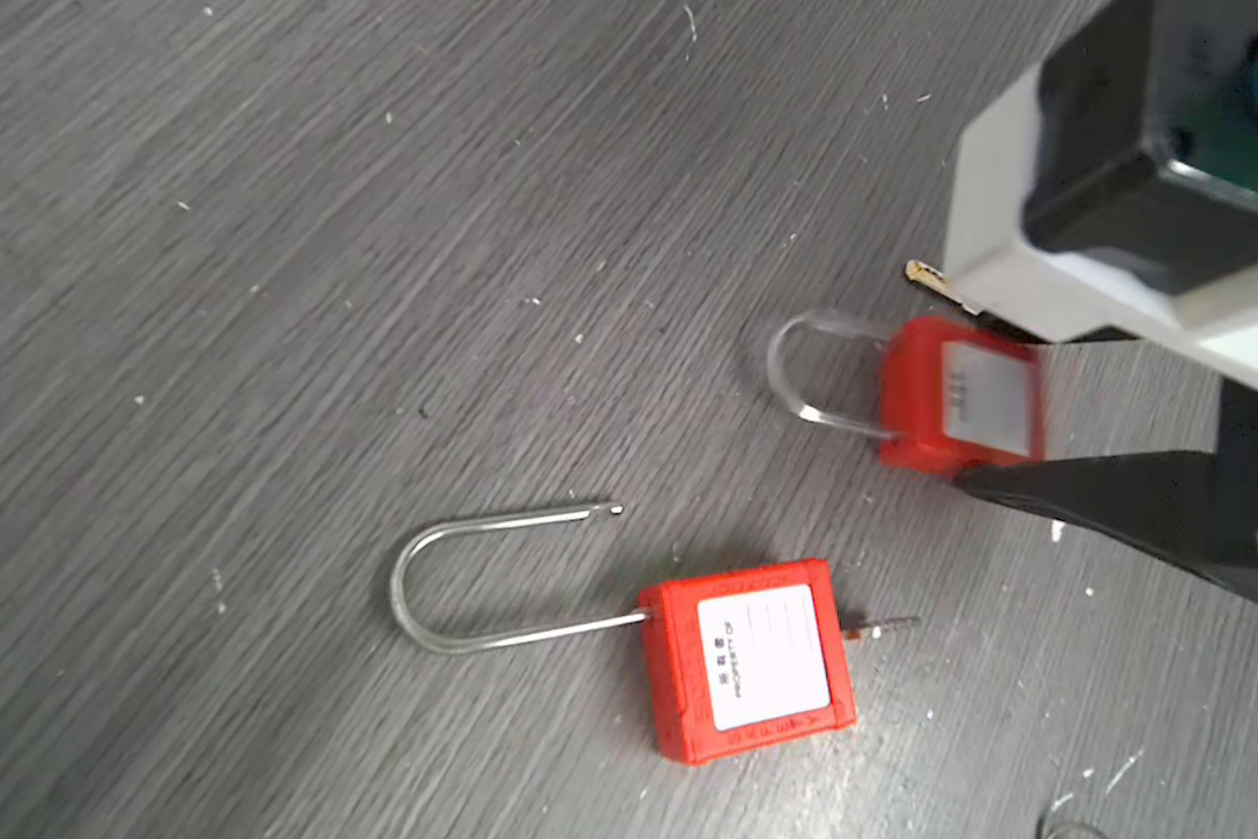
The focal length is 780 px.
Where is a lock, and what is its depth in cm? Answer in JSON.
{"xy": [958, 381], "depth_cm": 22.2}
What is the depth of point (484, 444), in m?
0.192
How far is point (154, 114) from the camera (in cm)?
18.2
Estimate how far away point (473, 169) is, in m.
0.208
